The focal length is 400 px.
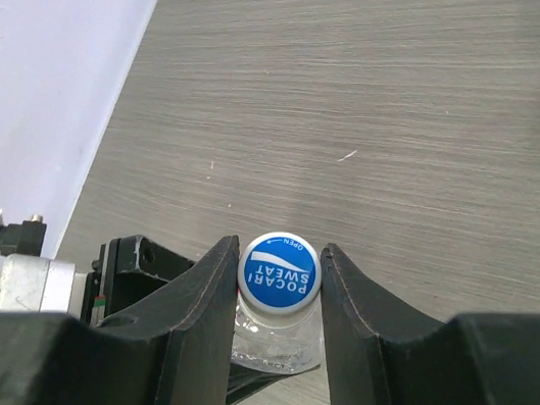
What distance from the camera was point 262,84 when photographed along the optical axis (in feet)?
1.75

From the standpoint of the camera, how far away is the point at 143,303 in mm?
89

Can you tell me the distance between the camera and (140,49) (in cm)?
68.4

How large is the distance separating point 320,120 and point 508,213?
0.745 feet

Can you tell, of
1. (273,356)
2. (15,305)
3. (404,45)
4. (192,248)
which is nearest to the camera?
(15,305)

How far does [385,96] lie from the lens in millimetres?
445

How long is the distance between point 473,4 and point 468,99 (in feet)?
0.38

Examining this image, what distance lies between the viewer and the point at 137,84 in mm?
660

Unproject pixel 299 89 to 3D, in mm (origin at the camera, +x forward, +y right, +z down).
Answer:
(503, 38, -143)

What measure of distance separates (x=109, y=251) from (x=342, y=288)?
0.491ft

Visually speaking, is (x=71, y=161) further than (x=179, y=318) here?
Yes

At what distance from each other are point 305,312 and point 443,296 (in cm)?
27.6

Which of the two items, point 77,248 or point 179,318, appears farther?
point 77,248

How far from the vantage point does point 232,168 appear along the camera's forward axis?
0.52 m

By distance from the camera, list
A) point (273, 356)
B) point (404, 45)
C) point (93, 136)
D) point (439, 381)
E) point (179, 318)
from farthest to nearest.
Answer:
point (93, 136) → point (404, 45) → point (273, 356) → point (179, 318) → point (439, 381)

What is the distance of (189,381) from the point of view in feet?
0.24

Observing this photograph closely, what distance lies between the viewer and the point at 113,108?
67.1 centimetres

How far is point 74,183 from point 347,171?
471 mm

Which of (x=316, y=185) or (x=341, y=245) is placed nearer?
(x=341, y=245)

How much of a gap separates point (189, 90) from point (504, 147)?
428 millimetres

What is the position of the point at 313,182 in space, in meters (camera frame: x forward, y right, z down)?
(0.458, 0.051, -0.023)

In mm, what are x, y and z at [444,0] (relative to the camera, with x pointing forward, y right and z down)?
(443, 199, -230)

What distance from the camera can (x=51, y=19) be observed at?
0.63 metres
